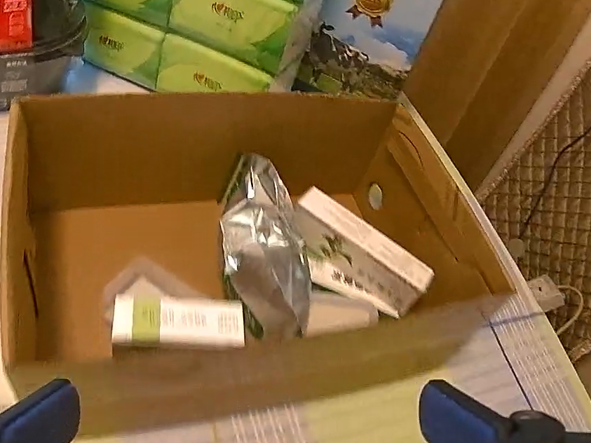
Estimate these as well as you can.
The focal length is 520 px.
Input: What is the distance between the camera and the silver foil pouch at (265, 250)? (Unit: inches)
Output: 15.2
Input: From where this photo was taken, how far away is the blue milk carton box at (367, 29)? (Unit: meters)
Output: 0.544
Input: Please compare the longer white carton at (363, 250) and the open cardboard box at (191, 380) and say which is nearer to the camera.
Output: open cardboard box
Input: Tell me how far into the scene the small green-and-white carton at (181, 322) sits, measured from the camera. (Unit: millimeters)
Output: 275
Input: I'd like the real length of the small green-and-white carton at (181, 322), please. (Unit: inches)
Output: 2.8
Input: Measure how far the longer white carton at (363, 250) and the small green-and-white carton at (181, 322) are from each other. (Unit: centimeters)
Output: 19.5
